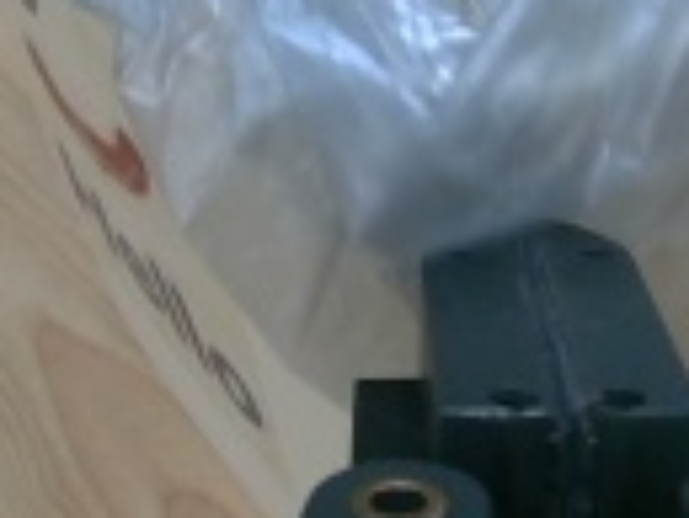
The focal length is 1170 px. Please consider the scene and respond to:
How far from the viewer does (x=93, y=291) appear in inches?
10.90

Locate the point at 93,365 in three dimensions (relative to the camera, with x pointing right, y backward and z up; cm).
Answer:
(-5.5, -26.1, -2.4)

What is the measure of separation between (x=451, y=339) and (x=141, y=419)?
169 mm

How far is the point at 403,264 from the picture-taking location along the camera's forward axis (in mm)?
119

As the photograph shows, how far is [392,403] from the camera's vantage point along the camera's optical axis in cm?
9.4

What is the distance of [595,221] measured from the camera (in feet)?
0.391

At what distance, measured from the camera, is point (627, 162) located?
114 mm

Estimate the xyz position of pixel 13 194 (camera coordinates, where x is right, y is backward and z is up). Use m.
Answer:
(-0.083, -0.299, 0.016)

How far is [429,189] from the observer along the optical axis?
0.369 feet

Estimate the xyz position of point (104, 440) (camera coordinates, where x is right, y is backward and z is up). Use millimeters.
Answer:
(-50, -248, -38)

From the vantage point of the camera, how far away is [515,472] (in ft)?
0.269

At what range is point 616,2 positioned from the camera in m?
0.109

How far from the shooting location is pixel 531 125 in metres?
0.110
